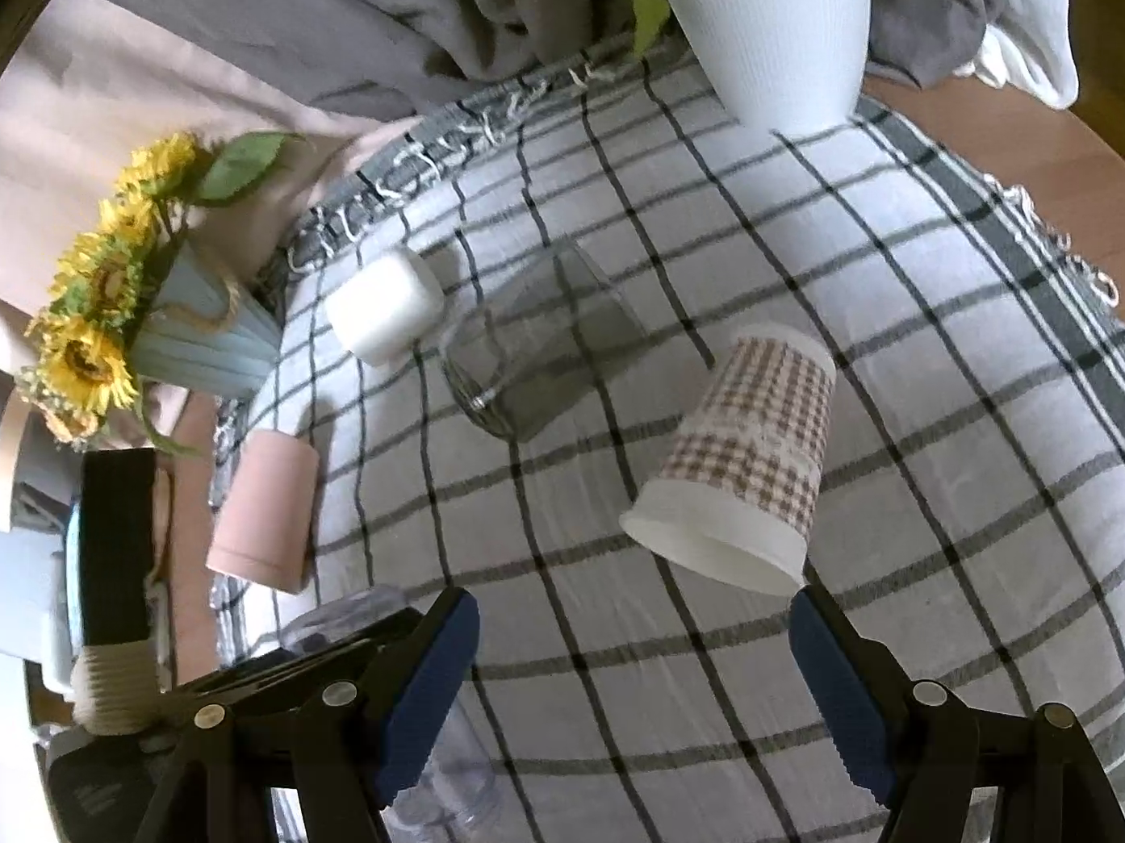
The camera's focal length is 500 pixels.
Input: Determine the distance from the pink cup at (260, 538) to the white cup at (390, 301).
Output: The Euclidean distance from the pink cup at (260, 538) to the white cup at (390, 301) measures 6.8 in.
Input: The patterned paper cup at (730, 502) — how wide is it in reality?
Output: Side to side, the width of the patterned paper cup at (730, 502) is about 2.1 in.
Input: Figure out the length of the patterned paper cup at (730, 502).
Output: The actual length of the patterned paper cup at (730, 502) is close to 4.1 in.
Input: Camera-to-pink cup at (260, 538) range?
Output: The camera is separated from the pink cup at (260, 538) by 9.8 in.
